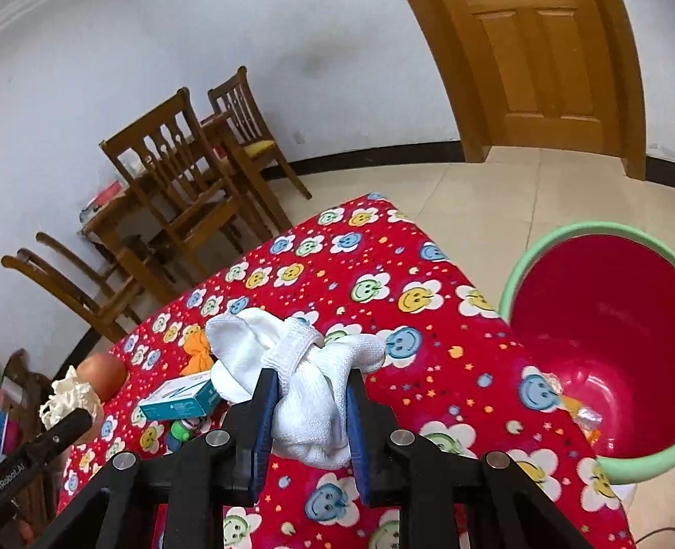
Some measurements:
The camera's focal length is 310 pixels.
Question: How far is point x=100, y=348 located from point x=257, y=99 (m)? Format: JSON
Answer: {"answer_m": 2.182}

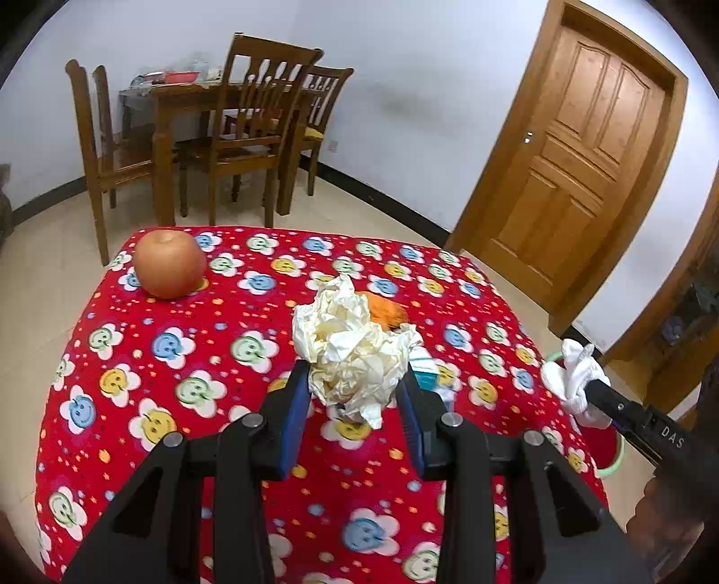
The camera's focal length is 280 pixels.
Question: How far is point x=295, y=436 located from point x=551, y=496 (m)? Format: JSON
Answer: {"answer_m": 0.076}

